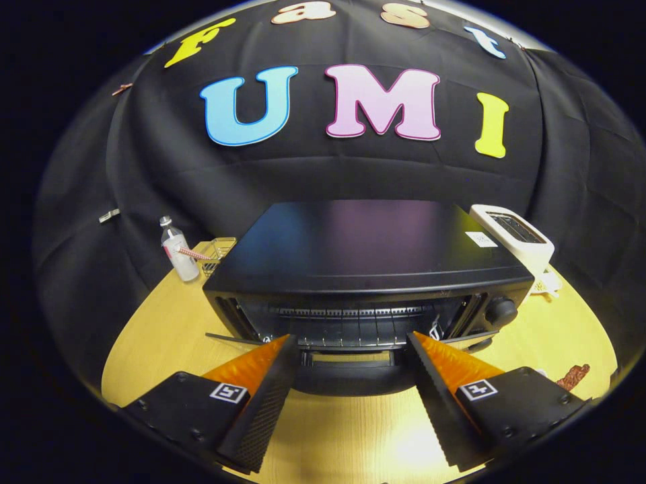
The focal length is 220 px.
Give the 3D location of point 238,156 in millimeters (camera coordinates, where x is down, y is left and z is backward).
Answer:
(-318, 281, -631)

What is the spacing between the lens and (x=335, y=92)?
1.716ft

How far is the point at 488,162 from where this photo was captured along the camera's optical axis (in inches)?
22.73

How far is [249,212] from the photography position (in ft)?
2.371

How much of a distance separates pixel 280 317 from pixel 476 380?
0.984 feet

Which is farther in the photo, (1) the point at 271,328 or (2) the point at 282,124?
(2) the point at 282,124

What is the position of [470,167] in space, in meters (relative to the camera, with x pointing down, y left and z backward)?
(-0.309, -0.495, -0.596)

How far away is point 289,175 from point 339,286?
58.7cm

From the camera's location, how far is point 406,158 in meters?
0.611

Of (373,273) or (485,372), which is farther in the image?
(373,273)

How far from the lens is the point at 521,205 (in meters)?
0.643

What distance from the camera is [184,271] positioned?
1.443 feet

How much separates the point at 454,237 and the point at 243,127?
0.689 m

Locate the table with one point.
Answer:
(169, 337)

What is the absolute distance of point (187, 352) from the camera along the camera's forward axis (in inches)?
11.14

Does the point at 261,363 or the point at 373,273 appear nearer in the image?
the point at 261,363

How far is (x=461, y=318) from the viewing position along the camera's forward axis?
0.184 metres

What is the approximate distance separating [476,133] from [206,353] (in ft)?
3.276
